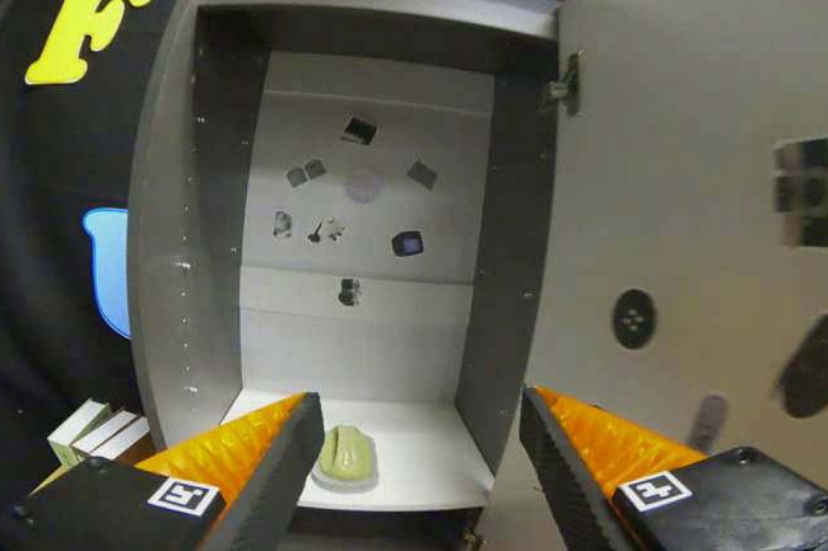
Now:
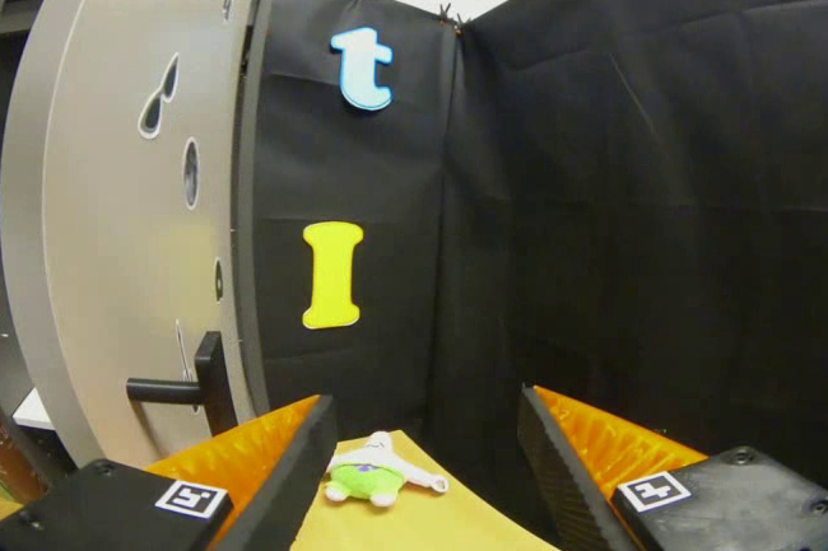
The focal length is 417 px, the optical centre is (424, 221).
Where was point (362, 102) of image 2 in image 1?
hidden
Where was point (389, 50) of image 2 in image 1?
hidden
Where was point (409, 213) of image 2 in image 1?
hidden
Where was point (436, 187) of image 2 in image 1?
hidden
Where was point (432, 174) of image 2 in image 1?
hidden
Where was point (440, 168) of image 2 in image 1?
hidden
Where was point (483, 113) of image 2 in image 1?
hidden
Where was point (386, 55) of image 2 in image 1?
hidden
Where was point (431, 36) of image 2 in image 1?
hidden
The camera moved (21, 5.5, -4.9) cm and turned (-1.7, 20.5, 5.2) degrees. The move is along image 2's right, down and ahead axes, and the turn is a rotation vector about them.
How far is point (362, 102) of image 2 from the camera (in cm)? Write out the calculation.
In image 1: hidden, so can't triangulate
Depth ≈ 116.1 cm
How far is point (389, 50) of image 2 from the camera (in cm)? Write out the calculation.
In image 1: hidden, so can't triangulate
Depth ≈ 119.3 cm
